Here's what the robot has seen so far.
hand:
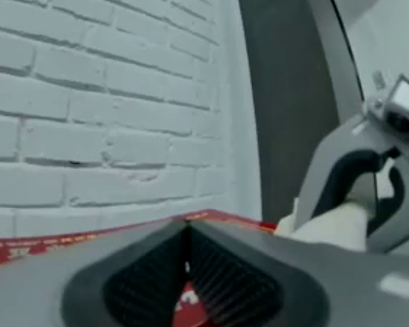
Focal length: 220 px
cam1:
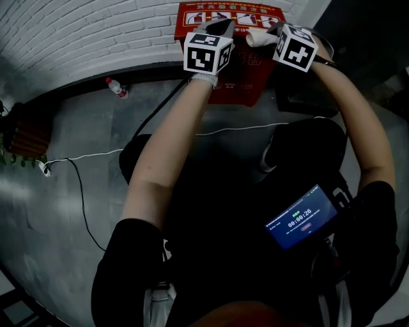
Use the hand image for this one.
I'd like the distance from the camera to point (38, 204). Estimated at 26.1 cm.
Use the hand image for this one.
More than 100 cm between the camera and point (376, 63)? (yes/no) Yes
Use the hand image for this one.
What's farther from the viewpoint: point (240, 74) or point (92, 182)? Looks like point (240, 74).
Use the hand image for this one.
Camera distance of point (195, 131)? Estimated at 45.8 cm.
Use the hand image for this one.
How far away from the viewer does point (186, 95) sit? Estimated at 44.5 cm.
